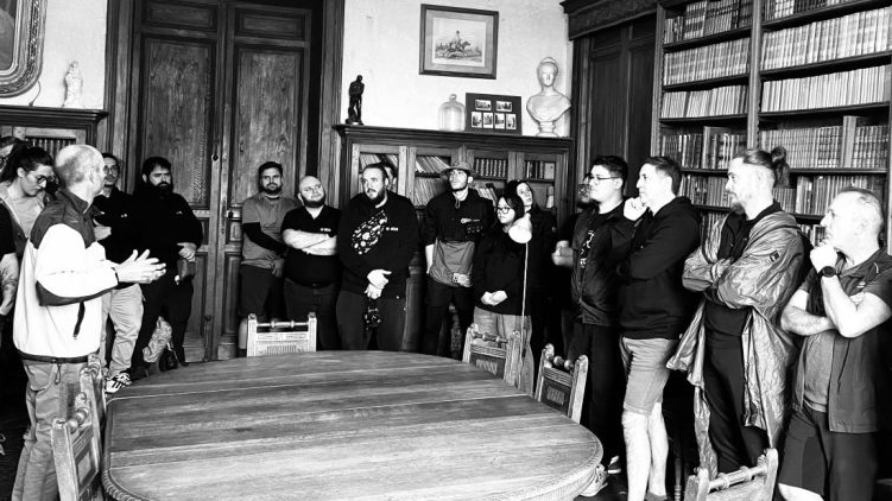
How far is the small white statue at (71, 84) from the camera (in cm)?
580.1
